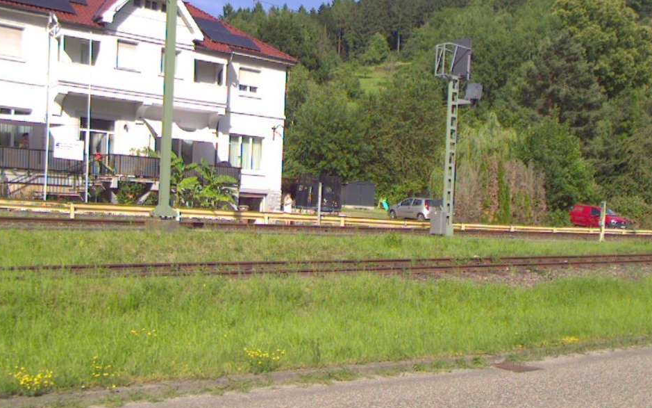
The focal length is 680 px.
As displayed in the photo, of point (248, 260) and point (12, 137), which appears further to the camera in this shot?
point (12, 137)

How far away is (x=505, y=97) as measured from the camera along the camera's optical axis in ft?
253

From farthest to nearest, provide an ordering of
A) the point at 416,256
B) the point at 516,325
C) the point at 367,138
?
the point at 367,138
the point at 416,256
the point at 516,325

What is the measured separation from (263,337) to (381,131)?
55023mm

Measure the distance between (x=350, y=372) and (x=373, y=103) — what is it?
56741 mm

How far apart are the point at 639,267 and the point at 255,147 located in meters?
24.5

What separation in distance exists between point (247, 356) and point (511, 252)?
13632mm

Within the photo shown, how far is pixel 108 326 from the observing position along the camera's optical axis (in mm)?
7813

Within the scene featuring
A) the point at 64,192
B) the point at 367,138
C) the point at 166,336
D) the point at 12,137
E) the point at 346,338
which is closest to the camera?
the point at 166,336

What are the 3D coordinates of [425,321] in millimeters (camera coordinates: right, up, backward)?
(1373, -1578, -9702)

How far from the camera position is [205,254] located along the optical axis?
554 inches

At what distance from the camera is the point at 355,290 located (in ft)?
37.9

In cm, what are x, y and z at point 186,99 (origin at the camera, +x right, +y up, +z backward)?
(-718, 513, -3472)

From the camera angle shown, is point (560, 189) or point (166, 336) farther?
point (560, 189)

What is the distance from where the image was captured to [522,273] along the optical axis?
15.4 meters

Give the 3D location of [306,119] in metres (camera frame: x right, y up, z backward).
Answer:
(-1.64, 6.55, -55.91)

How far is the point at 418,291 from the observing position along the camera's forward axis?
1235 centimetres

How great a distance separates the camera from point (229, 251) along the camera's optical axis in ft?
48.8

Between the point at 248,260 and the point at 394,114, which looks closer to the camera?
the point at 248,260

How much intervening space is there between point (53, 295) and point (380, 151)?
56.0 meters

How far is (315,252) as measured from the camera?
16396 mm

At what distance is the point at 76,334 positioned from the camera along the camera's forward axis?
7.39m

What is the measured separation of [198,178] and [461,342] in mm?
29069
